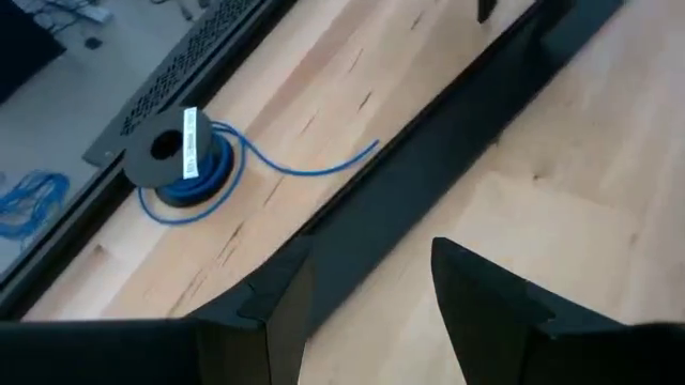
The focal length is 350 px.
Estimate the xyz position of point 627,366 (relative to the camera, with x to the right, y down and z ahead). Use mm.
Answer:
(35, 21, 43)

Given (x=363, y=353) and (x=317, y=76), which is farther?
(x=317, y=76)

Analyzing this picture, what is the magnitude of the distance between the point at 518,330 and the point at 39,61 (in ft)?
8.04

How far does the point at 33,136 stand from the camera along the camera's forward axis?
156.6 centimetres

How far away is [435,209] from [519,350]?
0.504 feet

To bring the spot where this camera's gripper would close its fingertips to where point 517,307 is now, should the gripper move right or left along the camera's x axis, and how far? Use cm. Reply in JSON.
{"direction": "right", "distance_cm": 2.2}

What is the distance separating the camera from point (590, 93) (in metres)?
0.23

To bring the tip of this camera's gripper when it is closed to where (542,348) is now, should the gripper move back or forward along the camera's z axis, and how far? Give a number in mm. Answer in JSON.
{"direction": "back", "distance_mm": 52}

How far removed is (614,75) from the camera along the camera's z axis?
0.754 feet

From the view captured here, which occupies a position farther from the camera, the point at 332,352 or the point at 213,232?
the point at 213,232

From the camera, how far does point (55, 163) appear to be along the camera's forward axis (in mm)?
1457

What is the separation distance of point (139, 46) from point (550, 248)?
2.04 meters

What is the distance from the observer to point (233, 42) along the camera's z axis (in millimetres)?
302

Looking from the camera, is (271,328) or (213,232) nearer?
(271,328)

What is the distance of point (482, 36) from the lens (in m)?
0.27

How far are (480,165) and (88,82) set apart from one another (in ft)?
6.67

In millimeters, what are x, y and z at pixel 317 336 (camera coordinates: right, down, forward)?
(-16, 79, 194)

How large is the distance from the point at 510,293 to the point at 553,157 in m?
0.18

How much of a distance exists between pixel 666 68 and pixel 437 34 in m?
0.15

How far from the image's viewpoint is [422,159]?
22.7 centimetres

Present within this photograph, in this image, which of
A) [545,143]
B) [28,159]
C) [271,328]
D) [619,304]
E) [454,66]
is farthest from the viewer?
[28,159]

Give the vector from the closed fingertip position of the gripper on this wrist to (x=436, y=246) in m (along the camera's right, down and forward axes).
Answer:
(0.017, -0.004, -0.006)

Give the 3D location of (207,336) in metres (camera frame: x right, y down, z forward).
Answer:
(-0.016, 0.016, 0.039)

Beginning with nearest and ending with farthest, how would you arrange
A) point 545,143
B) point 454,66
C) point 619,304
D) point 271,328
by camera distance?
point 271,328, point 619,304, point 545,143, point 454,66

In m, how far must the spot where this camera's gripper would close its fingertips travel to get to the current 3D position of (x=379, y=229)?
0.10

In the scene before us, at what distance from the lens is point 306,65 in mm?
293

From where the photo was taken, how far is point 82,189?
253 millimetres
